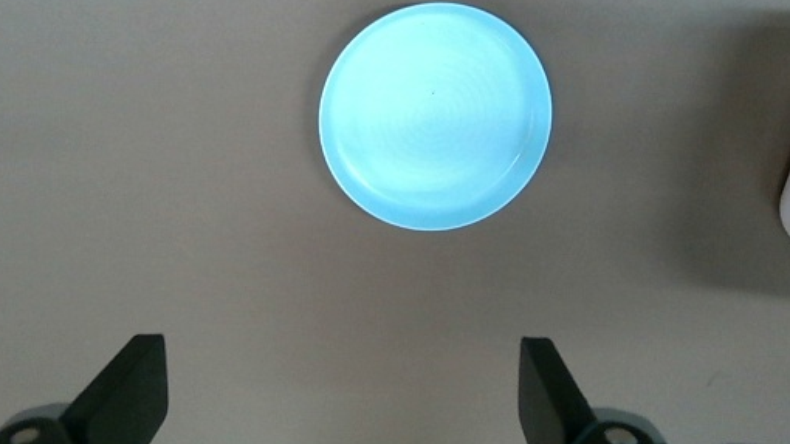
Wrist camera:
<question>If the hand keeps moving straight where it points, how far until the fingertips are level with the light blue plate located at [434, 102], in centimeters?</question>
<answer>32.8 centimeters.</answer>
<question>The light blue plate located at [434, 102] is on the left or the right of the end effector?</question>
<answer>Right.</answer>
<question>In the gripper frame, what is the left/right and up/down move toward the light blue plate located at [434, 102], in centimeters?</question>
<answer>Right: 5.4 centimeters; up: 6.7 centimeters.</answer>
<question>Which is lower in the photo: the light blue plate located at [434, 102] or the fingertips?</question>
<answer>The fingertips.</answer>
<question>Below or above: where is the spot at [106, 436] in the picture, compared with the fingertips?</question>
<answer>Below.</answer>
